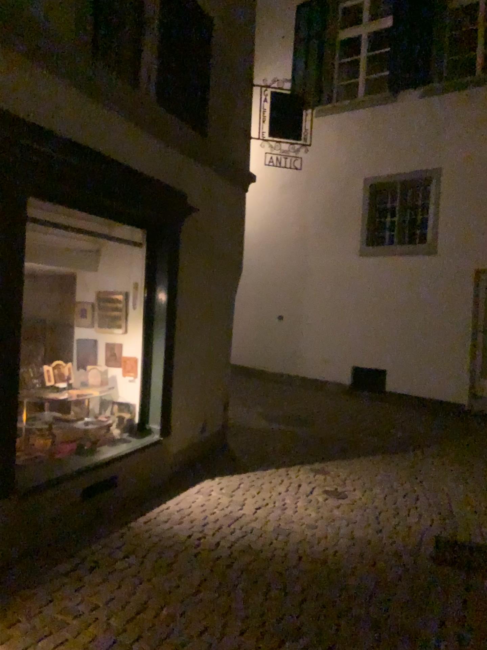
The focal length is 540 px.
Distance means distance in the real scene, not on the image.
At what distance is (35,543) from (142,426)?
1512 mm

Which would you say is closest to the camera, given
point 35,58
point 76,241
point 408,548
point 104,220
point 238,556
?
point 35,58

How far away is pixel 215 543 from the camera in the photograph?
354 cm

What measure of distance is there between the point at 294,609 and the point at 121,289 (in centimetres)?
284

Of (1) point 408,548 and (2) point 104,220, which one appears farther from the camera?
(2) point 104,220

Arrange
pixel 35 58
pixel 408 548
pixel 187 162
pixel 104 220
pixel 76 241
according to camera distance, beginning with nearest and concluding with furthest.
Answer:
pixel 35 58 → pixel 408 548 → pixel 104 220 → pixel 76 241 → pixel 187 162

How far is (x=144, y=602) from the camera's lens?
279cm

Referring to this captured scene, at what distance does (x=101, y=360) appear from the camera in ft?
15.4

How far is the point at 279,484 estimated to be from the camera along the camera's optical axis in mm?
4738

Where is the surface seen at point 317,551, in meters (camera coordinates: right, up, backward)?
(0.49, -1.52, -3.56)

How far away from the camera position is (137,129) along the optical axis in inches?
158

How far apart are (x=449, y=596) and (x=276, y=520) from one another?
4.17ft

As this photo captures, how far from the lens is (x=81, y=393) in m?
4.55

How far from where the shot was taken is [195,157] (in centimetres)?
488

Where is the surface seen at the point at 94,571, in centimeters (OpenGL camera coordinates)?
(-83, -141, -303)

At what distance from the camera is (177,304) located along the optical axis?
4.75m

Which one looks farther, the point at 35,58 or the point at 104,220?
the point at 104,220

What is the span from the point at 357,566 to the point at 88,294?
2994mm

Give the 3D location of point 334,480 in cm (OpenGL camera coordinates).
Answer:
(84, -148, -497)

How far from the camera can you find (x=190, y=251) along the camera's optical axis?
4.84 meters

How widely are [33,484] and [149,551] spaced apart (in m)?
0.81

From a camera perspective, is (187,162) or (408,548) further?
(187,162)

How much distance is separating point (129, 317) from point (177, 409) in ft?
3.02
